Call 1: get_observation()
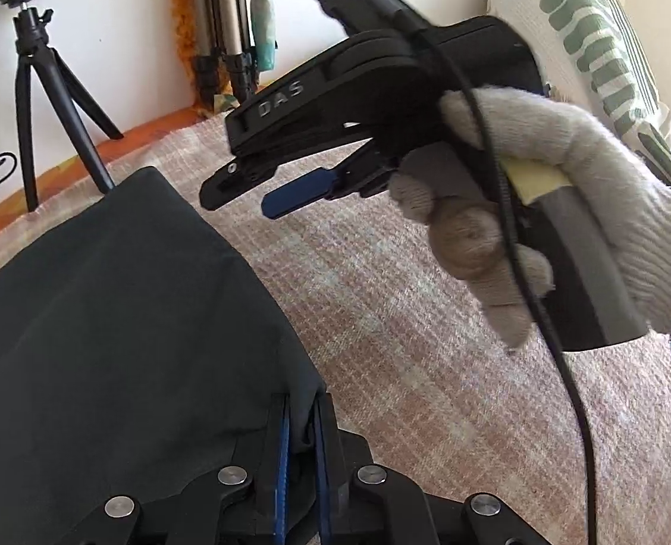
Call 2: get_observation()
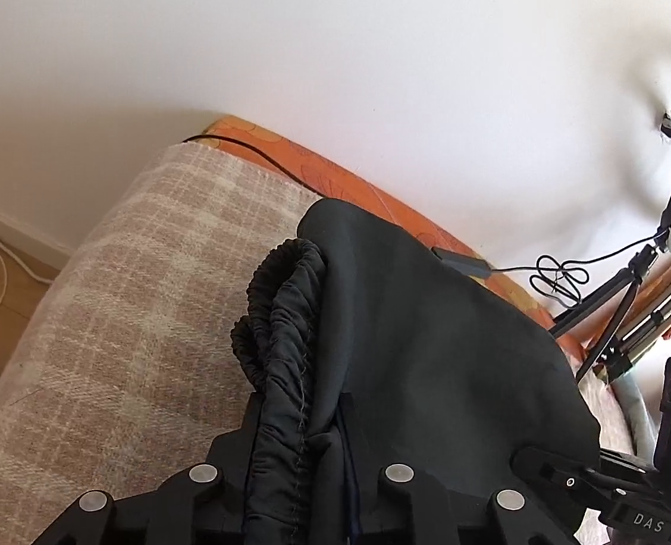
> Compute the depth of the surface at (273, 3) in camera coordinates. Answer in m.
approximately 0.258 metres
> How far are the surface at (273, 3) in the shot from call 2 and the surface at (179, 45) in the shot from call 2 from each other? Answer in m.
approximately 0.098 metres
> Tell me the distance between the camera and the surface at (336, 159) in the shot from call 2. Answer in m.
approximately 0.369 metres
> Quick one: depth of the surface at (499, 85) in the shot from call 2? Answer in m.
approximately 0.302 metres
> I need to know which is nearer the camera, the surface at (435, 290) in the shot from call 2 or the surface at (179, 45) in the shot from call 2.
the surface at (435, 290) in the shot from call 2
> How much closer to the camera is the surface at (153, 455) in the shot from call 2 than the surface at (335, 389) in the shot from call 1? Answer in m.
0.070 metres
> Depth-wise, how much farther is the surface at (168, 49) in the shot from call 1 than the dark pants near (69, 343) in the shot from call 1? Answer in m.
approximately 0.173 metres
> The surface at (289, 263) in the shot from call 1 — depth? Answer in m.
approximately 0.226 metres
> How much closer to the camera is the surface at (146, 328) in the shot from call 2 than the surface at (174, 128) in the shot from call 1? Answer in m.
0.232 metres
